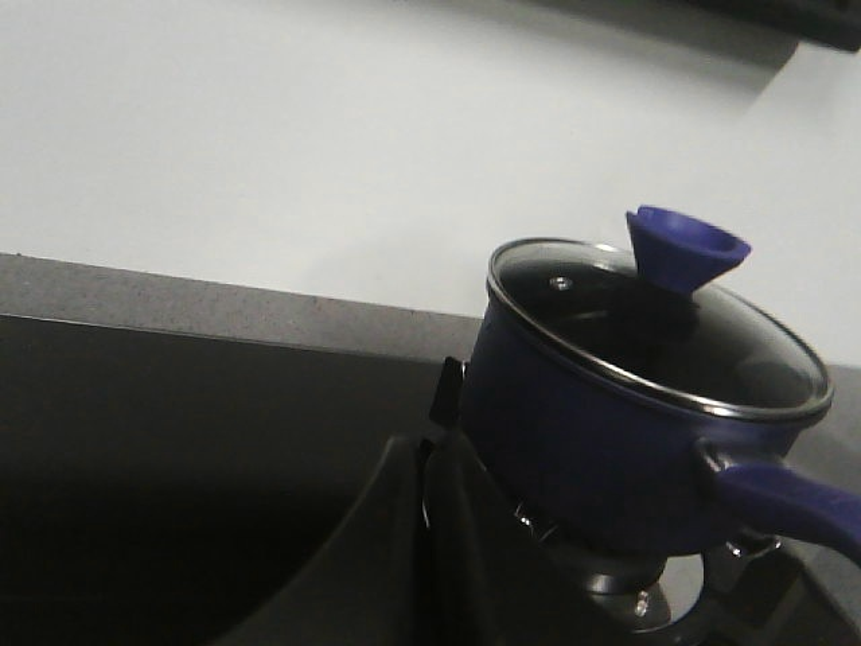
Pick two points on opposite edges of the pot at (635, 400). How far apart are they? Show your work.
Physical size: about 16.6 cm
Edges: (467, 374), (831, 388)
Size in the image = sqrt((831 - 467)^2 + (388 - 374)^2) = 364 px
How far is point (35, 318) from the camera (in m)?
0.463
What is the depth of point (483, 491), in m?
0.091
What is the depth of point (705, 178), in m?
0.599
